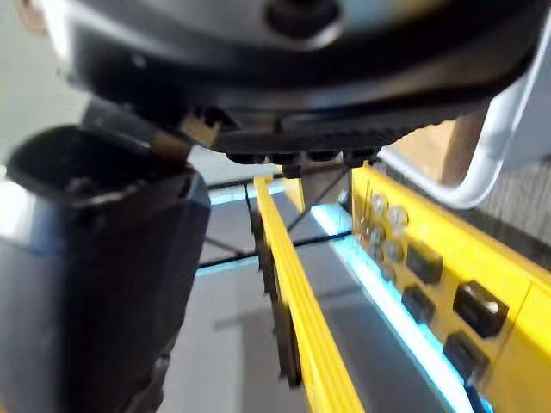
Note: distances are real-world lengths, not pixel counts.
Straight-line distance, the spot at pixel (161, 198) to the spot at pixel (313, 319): 49.9cm.
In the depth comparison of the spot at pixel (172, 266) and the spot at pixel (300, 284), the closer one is the spot at pixel (172, 266).
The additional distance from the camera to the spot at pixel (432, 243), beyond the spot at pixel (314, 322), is 37.1cm.
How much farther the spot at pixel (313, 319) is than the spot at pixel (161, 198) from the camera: 44.0cm.
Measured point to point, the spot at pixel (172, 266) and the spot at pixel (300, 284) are 53.9cm apart.
